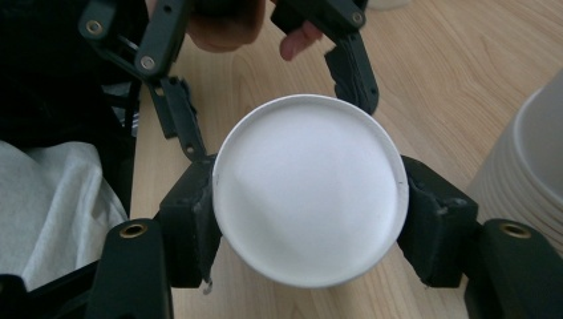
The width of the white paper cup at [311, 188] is 5.3 centimeters.
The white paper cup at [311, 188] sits 8.1 centimeters from the camera.
